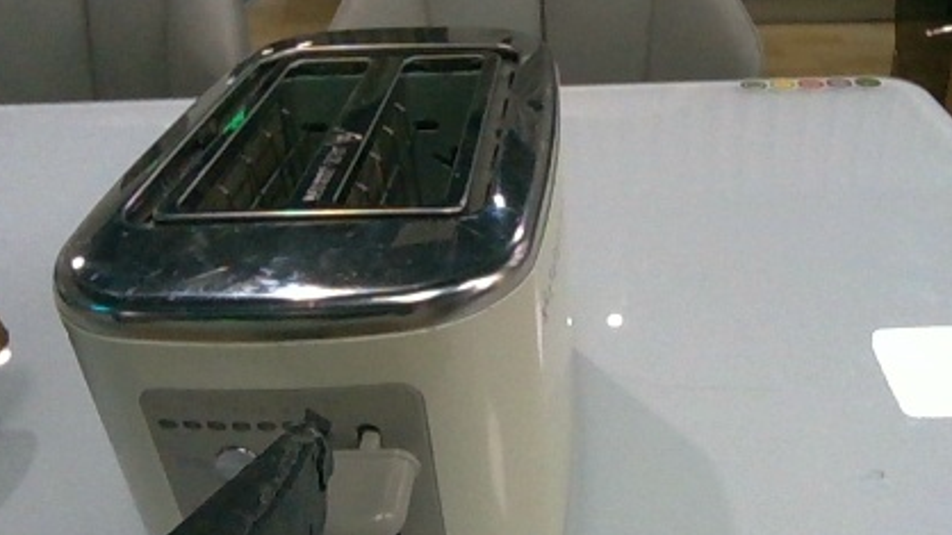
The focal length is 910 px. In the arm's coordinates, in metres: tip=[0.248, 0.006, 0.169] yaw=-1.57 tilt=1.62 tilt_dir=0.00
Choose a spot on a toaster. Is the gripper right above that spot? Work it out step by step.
Toaster: pixel (329, 331)
Going straight down, the gripper lands: below the image
Gap right in the image: about -0.083 m
Gap up in the image: about 0.130 m
Image right, in the arm's axes = (cos(yaw), sin(yaw)) = (cos(-1.57), sin(-1.57)) = (0.001, -1.000)
Image up, in the arm's axes = (-sin(yaw), cos(yaw)) = (1.000, 0.001)
Move = gap right * image right + gap up * image up = -0.083 * (0.001, -1.000) + 0.130 * (1.000, 0.001) = (0.130, 0.083) m
Target = tip + move = (0.248, 0.006) + (0.130, 0.083) = (0.378, 0.089) m
Length of the move = sqrt(0.130^2 + 0.083^2) = 0.154 m
Lined up (within 0.02 m)? 0.154 >= 0.02, so no
